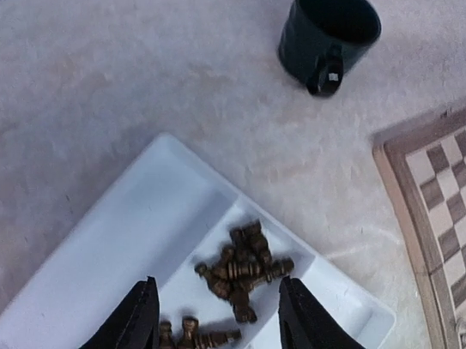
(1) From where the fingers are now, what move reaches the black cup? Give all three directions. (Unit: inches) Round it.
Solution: right by 5 inches, up by 3 inches, forward by 10 inches
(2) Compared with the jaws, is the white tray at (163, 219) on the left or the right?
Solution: left
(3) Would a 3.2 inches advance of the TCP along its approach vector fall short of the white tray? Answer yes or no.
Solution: yes
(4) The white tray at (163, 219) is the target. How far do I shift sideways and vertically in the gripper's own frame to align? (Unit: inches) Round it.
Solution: left by 2 inches, down by 3 inches
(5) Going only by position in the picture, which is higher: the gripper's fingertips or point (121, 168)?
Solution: point (121, 168)
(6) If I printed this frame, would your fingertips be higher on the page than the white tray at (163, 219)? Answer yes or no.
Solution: no
